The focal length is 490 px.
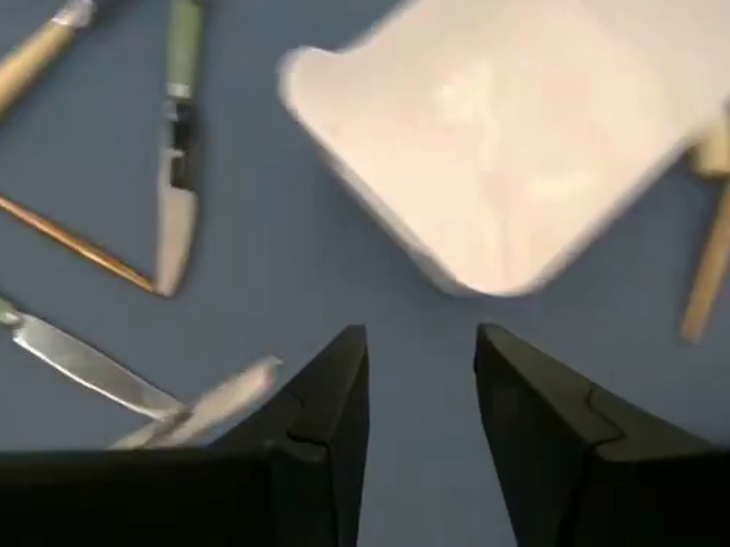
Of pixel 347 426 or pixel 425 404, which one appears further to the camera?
pixel 425 404

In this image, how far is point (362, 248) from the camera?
27.9cm

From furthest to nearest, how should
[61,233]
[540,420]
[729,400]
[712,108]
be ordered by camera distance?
[61,233] → [729,400] → [712,108] → [540,420]

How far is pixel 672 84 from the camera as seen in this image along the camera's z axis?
20.7 centimetres

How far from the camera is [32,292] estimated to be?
0.29 meters

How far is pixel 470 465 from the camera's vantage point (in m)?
0.25

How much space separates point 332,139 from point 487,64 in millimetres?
138

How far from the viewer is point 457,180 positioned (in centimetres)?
21.5

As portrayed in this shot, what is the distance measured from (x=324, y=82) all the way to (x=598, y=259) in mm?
172

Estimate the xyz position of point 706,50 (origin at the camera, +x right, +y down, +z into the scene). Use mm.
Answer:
(148, -97, 209)

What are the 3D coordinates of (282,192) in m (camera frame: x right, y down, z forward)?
(-0.048, -0.048, 0.289)

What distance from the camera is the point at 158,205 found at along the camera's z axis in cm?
29.3

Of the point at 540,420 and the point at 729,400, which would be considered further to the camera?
the point at 729,400

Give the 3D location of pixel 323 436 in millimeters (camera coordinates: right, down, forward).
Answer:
(-5, 20, 61)

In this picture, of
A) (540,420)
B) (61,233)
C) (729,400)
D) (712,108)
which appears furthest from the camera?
(61,233)

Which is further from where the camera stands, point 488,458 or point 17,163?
point 17,163

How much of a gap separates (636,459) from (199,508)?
0.05m

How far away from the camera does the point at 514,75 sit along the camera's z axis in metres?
0.29

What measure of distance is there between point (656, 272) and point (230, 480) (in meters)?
0.28

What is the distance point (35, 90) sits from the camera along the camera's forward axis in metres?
0.32

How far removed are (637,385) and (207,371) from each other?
0.23 m

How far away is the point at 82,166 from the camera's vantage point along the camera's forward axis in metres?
0.30

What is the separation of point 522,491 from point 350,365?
1.36 inches
